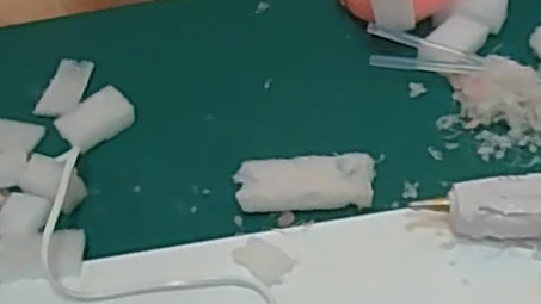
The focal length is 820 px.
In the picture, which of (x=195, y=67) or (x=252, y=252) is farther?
(x=195, y=67)

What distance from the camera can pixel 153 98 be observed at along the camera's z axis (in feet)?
2.00

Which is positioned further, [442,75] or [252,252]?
[442,75]

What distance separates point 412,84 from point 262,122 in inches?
4.49

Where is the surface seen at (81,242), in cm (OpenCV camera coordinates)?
(-11.7, 5.6, 50.9)

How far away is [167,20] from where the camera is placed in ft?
2.25

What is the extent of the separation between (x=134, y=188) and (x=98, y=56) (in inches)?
6.00

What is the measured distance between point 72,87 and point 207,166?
135 millimetres

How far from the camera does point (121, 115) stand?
23.51 inches

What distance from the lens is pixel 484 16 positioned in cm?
61.9

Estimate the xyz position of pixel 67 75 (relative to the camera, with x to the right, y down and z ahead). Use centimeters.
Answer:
(-15.7, -5.9, 62.9)

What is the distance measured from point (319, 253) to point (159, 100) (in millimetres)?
192

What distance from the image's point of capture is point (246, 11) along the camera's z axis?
0.68 m

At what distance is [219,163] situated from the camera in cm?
56.1

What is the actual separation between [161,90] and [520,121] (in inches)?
10.27

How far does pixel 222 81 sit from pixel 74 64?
0.391 feet

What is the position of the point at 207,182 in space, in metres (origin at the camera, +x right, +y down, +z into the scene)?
(-0.042, 0.020, 0.548)

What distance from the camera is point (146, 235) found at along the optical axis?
0.52 meters

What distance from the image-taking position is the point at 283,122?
591 millimetres

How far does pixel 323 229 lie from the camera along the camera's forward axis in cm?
50.1
